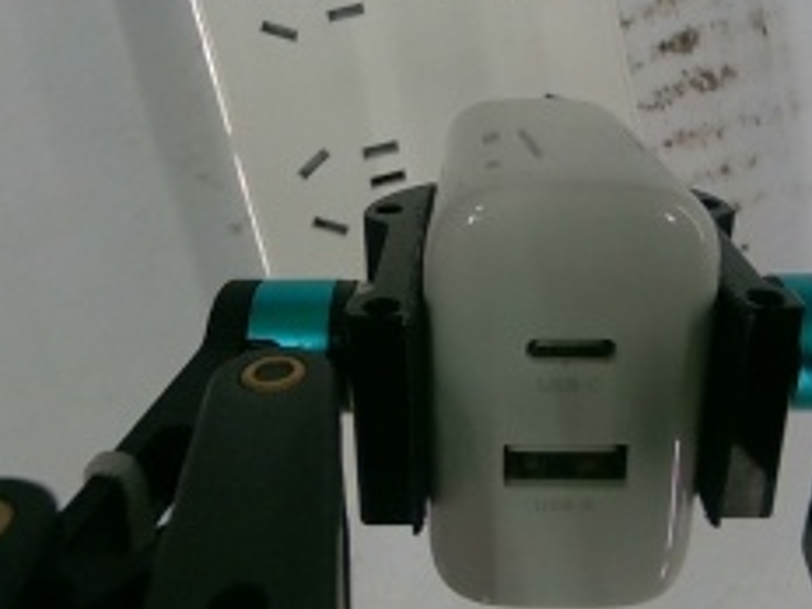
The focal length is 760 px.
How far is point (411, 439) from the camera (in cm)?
7.9
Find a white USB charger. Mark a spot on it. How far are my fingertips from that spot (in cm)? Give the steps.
Where the fingertips would meet: at (521, 246), depth ≈ 11.2 cm
White USB charger: at (568, 376), depth ≈ 7.9 cm
Forward = object depth - fingertip depth = 7.9 - 11.2 = -3.3 cm
Right of the fingertips ≈ 0.2 cm
Down from the fingertips ≈ 1.2 cm
Straight-line distance = √(forward² + right² + down²) = √((-3.3)² + 0.2² + 1.2²) = 3.5 cm
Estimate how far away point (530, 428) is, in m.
0.08
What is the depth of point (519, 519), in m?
0.08
